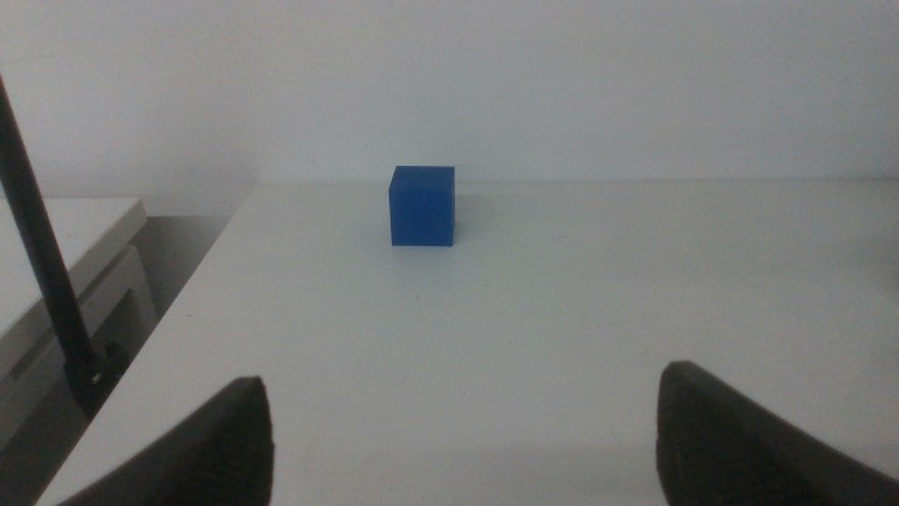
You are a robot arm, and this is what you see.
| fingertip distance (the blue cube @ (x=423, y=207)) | 16 in |
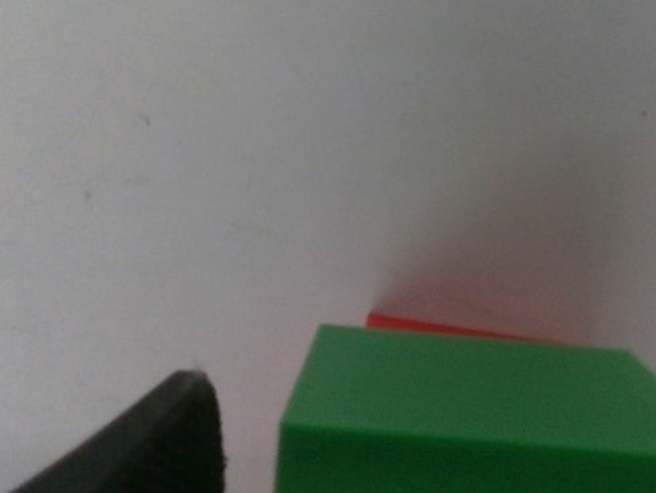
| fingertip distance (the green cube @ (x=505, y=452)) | 1 in |
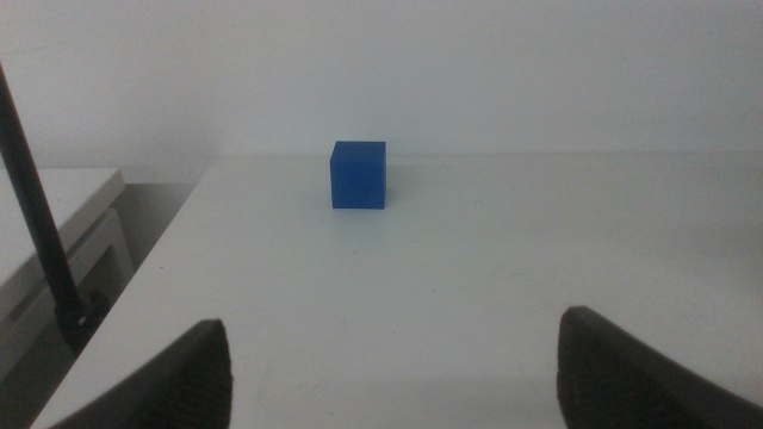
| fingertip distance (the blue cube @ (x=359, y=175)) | 16 in |
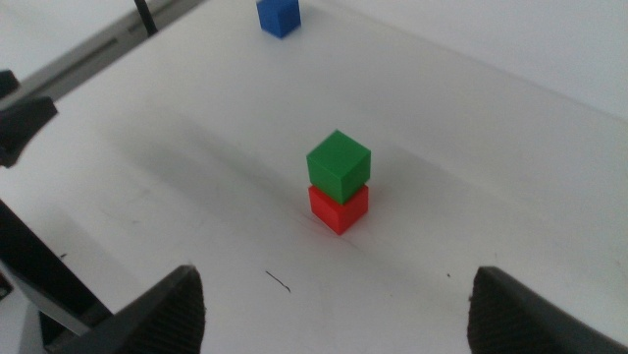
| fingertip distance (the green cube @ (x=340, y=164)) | 13 in |
